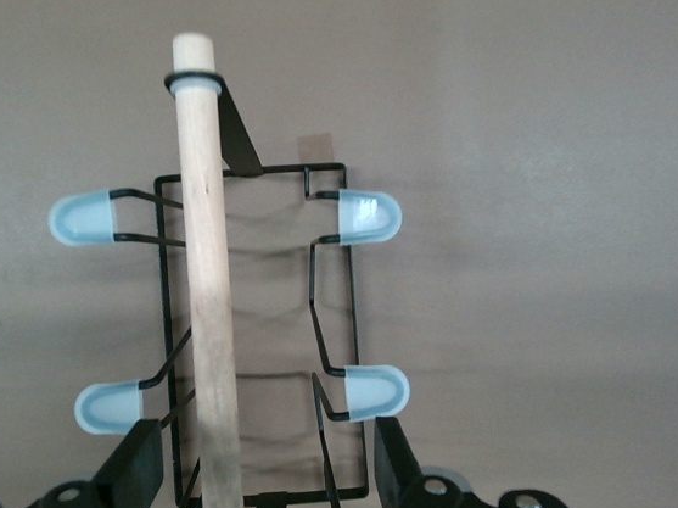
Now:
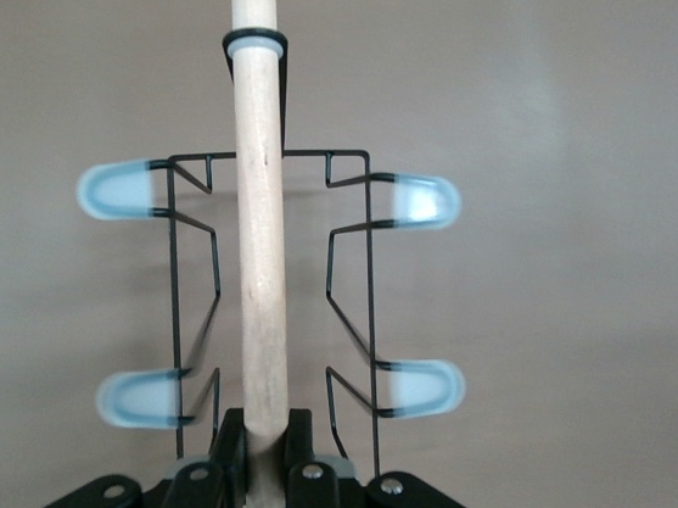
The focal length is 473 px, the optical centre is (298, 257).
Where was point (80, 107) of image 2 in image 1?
[471, 51]
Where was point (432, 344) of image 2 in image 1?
out of view
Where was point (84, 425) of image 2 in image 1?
[437, 425]
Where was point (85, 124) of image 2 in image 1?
[475, 72]
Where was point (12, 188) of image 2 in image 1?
[385, 138]
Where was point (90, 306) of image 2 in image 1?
[460, 287]
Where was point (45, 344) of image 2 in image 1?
[404, 324]
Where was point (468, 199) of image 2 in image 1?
out of view
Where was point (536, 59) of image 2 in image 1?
out of view
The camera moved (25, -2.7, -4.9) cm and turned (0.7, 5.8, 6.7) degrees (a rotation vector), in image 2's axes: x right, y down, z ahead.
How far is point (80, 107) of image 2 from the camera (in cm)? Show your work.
Same point in image 1: (471, 51)
Lens distortion: small
With the camera's turn undone = (471, 51) rotated by (-0.7, -5.8, -6.7) degrees = (394, 48)
Parallax in x = 394 - 80 = 314 px
Pixels from centre = 394 - 298 = 96 px
Depth = (focal length * move right - pixels from centre * move ahead) / parallax = (473 * 25 - 96 * (-4.9)) / 314 = (11825 - (-470.4)) / 314 = 12295.4 / 314 = 39.2 cm
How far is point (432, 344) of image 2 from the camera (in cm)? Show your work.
Same point in image 1: out of view, so can't triangulate
Estimated depth ~ 40.8 cm
